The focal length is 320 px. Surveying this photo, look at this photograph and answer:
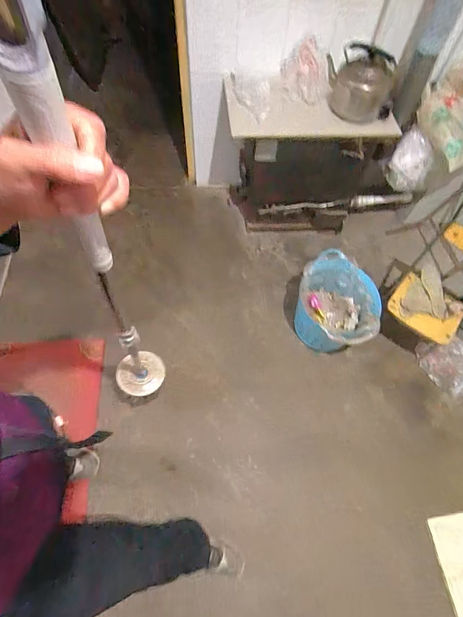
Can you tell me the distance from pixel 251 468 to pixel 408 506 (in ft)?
2.061

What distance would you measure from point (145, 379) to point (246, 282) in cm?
80.5

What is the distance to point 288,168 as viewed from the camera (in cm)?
151.8

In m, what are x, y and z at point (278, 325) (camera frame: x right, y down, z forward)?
(0.231, 0.086, 1.506)

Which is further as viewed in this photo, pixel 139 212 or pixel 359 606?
pixel 139 212

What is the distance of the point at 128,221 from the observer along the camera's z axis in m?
1.974

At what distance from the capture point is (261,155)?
151.5cm

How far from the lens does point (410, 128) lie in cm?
140.3

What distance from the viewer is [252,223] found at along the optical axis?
6.184 ft

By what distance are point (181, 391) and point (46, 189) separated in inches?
46.38

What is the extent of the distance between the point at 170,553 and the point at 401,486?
3.001ft

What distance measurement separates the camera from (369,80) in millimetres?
1186

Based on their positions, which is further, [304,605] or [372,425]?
[372,425]

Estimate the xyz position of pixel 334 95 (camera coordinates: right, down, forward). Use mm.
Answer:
(412, -839, 1261)

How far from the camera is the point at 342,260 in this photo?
4.511ft

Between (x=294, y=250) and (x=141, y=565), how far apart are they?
165.7 cm

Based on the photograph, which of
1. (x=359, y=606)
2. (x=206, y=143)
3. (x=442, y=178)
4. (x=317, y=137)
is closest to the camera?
(x=359, y=606)

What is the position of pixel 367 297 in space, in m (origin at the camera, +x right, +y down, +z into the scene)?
(0.619, -0.046, 1.396)

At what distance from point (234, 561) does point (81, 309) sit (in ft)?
4.611

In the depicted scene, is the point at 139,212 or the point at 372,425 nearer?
the point at 372,425

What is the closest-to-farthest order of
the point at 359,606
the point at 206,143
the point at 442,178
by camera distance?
1. the point at 359,606
2. the point at 442,178
3. the point at 206,143

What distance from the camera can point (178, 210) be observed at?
2242 mm

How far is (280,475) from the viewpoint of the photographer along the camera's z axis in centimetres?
121.4
